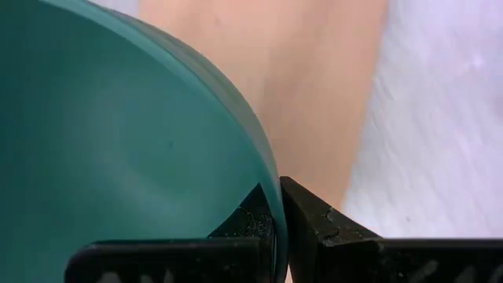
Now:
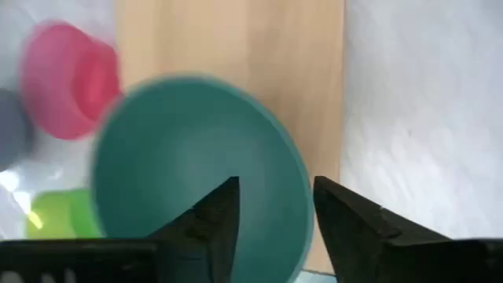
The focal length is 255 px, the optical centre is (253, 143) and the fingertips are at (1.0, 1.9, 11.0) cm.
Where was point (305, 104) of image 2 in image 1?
[309, 155]
